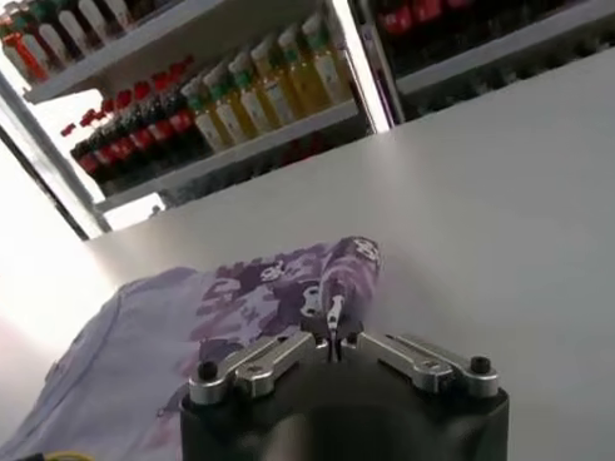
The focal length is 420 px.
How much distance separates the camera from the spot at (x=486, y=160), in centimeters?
35.8 cm
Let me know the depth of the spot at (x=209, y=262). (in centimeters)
43.2 cm
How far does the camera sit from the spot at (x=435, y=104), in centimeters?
115.1 cm
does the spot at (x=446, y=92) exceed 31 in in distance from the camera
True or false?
true
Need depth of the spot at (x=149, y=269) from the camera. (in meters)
0.486 m
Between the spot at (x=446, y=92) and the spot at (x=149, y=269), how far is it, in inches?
38.6 in
